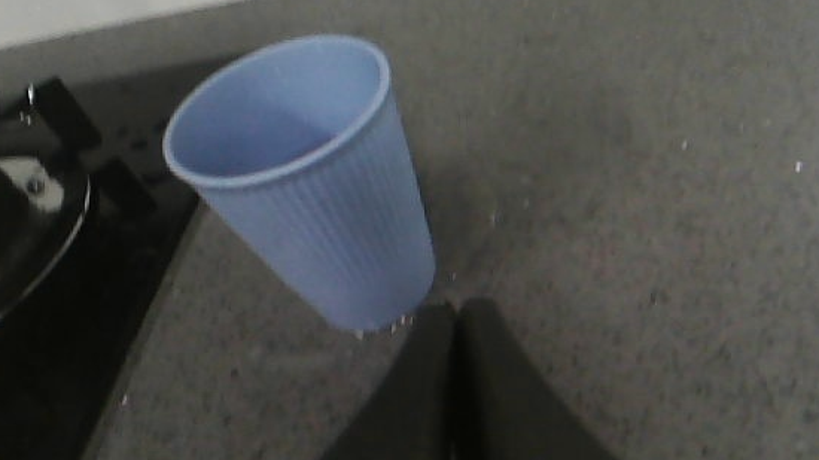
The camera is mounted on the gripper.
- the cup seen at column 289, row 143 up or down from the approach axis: down
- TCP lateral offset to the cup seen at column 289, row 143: 70 millimeters left
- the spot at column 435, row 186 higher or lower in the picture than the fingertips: higher
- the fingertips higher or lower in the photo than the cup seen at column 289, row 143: lower
